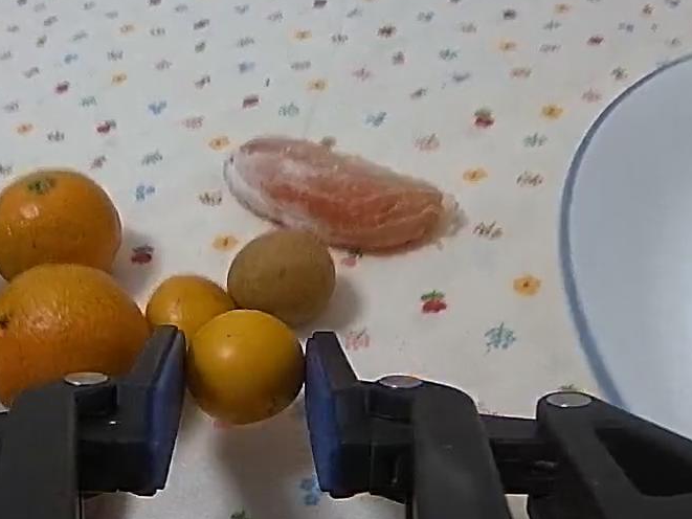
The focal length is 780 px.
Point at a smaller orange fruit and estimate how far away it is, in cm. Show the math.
Location: (242, 357)
Opposite edges: (245, 310), (245, 424)
Apparent size = 424 − 310 = 114 px
Actual size ≈ 2.0 cm
Depth = focal length × actual size / apparent size = 780 × 2.0 / 114 = 13.7 cm
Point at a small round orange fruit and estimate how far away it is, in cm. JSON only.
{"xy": [62, 319], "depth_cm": 16.6}
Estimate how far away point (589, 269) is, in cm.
15.3
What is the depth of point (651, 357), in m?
0.15
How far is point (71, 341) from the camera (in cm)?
16.4
